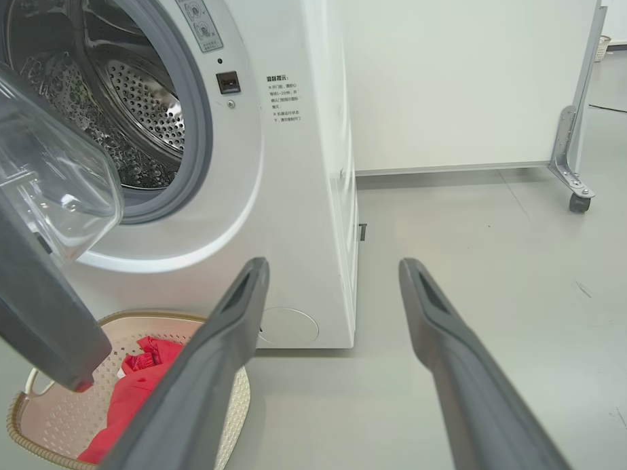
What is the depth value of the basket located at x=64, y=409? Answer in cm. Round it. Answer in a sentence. From the lens, the basket located at x=64, y=409 is about 45 cm away.
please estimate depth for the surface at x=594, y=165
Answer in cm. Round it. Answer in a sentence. The estimated depth of the surface at x=594, y=165 from the camera is 100 cm.
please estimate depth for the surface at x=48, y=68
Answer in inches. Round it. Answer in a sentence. The surface at x=48, y=68 appears at a camera distance of 23 in.
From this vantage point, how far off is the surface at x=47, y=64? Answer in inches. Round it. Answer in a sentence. From the lens, the surface at x=47, y=64 is about 23 in away.
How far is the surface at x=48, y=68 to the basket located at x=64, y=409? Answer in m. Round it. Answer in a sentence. The surface at x=48, y=68 and the basket located at x=64, y=409 are 0.57 m apart.
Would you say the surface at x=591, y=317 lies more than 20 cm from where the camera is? Yep
